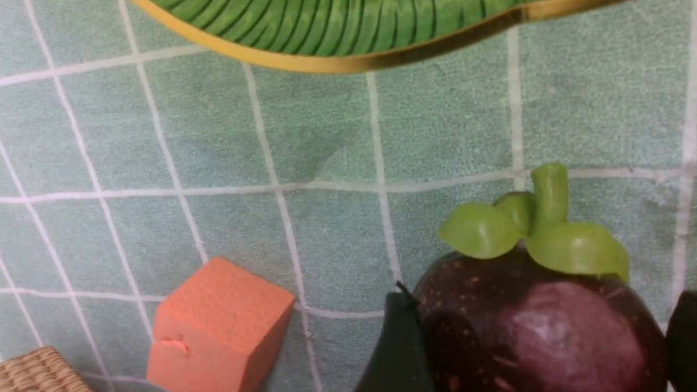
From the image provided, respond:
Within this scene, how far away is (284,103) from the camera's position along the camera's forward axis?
6.71 inches

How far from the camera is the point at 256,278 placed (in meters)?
0.203

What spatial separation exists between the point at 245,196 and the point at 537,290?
0.401ft

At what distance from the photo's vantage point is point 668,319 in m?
0.106

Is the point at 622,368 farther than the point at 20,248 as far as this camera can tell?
No

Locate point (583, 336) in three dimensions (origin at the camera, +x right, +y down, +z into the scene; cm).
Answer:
(4.3, 2.6, 9.3)

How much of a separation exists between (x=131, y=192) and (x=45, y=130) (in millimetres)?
48

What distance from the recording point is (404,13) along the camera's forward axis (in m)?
0.120

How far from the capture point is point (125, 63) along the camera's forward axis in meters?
0.191

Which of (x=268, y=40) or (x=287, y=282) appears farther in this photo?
(x=287, y=282)

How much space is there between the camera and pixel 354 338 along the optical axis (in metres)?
0.198

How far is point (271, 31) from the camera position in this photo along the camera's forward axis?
12.6cm

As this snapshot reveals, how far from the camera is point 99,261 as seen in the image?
0.795 feet

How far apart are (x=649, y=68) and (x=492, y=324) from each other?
80 mm

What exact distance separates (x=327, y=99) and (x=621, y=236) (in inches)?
3.80

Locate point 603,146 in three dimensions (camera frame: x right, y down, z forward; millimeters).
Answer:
(69, -13, 138)

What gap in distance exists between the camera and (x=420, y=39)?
114 mm

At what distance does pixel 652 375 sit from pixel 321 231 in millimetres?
113

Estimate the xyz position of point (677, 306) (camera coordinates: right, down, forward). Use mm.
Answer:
(68, 23, 106)

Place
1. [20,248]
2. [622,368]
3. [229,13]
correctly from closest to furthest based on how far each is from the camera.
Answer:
[622,368] < [229,13] < [20,248]

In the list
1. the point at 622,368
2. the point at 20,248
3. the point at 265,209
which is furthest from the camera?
the point at 20,248

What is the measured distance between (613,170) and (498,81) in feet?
0.129

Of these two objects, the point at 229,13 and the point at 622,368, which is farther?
the point at 229,13
